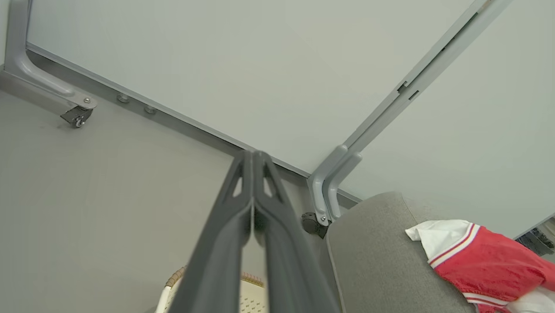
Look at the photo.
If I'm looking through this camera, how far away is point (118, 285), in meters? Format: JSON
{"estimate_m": 0.498}

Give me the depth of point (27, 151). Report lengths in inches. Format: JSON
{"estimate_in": 21.7}

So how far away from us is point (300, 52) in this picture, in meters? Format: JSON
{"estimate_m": 0.761}

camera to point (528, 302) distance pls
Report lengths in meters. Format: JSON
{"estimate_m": 0.451}

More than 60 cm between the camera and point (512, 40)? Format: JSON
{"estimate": true}

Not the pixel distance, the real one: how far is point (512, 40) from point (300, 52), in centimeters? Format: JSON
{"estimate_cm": 57.1}

